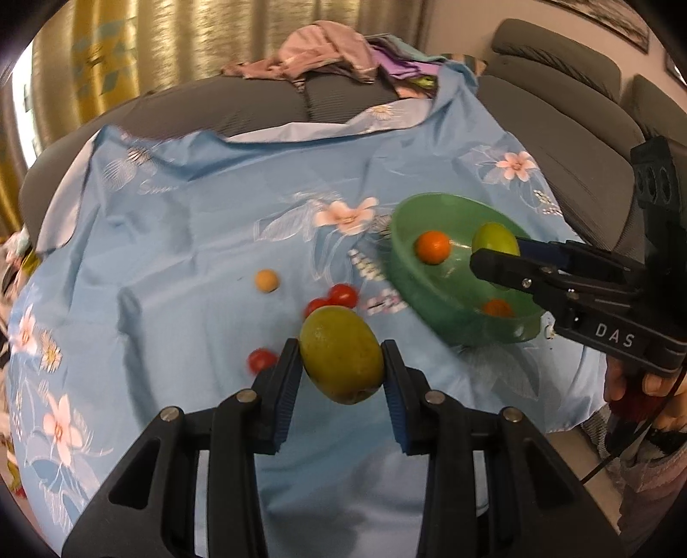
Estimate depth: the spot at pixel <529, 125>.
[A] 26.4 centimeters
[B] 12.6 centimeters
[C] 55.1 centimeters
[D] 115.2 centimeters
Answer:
C
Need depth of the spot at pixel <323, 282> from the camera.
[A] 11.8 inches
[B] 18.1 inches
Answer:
A
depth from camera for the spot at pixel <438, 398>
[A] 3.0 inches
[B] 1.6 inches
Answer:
A
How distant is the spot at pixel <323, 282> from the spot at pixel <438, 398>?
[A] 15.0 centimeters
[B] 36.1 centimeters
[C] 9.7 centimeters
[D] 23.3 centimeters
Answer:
D
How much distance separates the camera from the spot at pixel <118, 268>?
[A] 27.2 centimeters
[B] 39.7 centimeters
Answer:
A
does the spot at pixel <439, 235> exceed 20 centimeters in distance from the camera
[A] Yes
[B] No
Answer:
A
